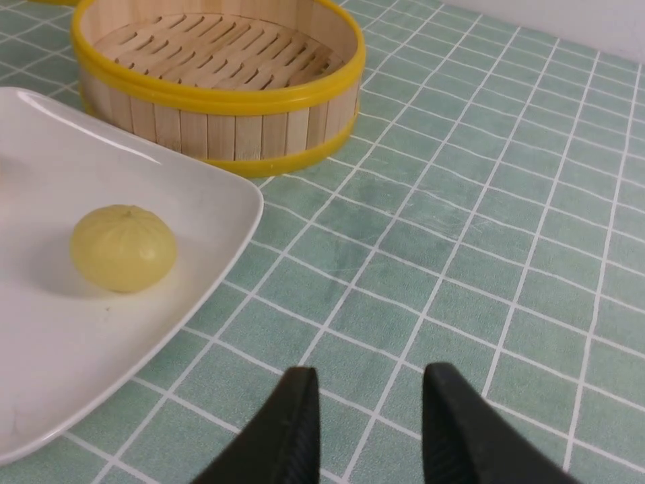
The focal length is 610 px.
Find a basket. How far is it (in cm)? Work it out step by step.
Pixel: (220, 75)
Edge pixels: (79, 88), (359, 88)
Size in the image = 359 - 79 = 280 px
True size ≈ 20.5 cm
Distance = focal length · true size / size in the image = 610 · 20.5 / 280 = 44.7 cm
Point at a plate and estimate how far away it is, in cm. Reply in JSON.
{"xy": [25, 343], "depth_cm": 31.4}
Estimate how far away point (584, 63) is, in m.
0.68
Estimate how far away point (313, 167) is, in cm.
46.8
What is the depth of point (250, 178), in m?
0.45
